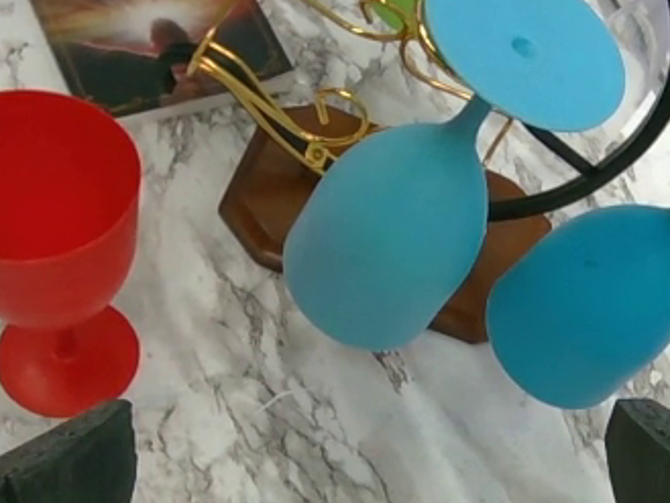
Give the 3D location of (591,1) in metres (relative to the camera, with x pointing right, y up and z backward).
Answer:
(0.236, 0.229, -0.735)

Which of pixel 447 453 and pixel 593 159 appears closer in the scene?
pixel 447 453

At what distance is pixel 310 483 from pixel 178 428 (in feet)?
0.262

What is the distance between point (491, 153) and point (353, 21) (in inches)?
6.22

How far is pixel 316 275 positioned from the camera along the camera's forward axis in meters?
0.360

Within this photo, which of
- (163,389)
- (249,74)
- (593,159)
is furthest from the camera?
(593,159)

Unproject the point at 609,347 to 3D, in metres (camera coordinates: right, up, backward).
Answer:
(0.122, -0.042, -0.345)

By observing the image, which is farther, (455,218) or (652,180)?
(652,180)

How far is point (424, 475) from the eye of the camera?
462mm

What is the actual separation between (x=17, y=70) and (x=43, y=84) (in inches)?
0.77

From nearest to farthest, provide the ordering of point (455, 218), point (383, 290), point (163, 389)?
point (455, 218)
point (383, 290)
point (163, 389)

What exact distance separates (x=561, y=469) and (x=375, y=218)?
0.245m

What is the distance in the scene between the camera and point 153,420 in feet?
1.472

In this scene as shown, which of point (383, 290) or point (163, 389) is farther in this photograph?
point (163, 389)

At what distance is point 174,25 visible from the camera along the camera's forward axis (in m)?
0.586

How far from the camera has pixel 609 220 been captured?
0.341 m

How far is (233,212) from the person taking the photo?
1.707ft

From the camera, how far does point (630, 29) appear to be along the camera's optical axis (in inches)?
28.43

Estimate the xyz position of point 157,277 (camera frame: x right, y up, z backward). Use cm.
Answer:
(-10.6, -1.7, -49.5)

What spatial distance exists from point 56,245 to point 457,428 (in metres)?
0.253

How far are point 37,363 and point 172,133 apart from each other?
7.27 inches

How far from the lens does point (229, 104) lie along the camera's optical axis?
573 mm

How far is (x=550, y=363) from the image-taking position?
369mm
